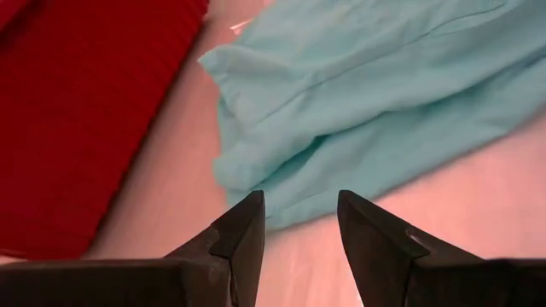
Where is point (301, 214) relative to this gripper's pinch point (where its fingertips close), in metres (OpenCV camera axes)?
(0.012, 0.031, 0.127)

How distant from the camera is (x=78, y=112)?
1.179 feet

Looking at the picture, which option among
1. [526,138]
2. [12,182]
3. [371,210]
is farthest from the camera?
[12,182]

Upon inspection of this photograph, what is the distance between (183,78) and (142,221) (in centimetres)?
27.7

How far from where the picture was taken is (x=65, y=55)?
350 mm

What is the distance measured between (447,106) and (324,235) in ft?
0.474

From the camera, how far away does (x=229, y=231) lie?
7.1 centimetres

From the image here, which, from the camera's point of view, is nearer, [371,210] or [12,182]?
[371,210]

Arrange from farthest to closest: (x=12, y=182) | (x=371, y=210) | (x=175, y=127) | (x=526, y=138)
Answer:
(x=175, y=127) → (x=12, y=182) → (x=526, y=138) → (x=371, y=210)

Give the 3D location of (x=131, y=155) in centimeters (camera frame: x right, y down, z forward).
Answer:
(-22.3, -0.1, 42.7)

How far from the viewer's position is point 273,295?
21.2 centimetres

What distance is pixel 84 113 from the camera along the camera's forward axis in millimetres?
366

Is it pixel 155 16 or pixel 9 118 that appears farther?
pixel 155 16

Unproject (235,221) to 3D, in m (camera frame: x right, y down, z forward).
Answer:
(-0.011, 0.018, 0.077)

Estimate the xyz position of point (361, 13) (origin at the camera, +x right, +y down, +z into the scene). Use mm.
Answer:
(98, -163, 312)

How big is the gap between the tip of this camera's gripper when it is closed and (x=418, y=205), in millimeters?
124

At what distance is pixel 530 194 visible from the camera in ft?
0.538

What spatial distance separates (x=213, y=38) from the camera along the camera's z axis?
20.84 inches

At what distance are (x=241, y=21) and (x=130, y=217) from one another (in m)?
0.380

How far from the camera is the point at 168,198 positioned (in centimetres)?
34.4

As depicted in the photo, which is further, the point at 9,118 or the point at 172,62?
the point at 172,62

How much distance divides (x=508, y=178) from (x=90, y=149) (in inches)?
17.56

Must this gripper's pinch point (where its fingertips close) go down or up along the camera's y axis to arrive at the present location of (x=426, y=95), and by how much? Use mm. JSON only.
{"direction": "up", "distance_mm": 70}

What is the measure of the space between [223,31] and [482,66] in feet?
1.435

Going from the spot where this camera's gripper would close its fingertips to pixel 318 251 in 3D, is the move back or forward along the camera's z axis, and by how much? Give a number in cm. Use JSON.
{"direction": "forward", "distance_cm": 10.3}

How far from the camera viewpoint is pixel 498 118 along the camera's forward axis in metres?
0.193

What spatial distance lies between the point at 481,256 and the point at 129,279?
191 millimetres
